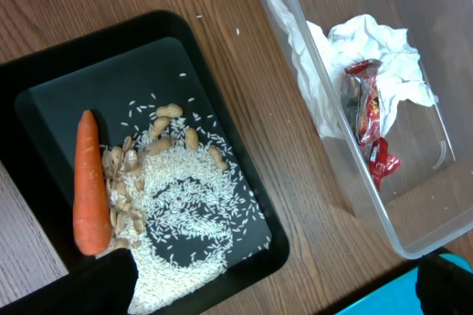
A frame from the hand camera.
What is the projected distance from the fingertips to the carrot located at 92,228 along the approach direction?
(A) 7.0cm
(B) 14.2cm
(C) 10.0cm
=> (B)
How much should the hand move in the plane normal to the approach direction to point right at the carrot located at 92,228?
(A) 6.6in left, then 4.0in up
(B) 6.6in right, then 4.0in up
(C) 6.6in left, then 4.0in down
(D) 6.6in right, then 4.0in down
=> (C)
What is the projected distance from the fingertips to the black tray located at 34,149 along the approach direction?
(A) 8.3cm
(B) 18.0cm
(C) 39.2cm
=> (B)
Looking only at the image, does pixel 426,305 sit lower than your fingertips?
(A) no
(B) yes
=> (B)
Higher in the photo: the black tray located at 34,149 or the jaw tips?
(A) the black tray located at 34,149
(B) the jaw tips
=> (A)
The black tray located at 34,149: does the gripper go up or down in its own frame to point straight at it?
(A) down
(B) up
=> (A)
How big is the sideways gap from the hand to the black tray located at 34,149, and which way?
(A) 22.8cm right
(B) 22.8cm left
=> (B)
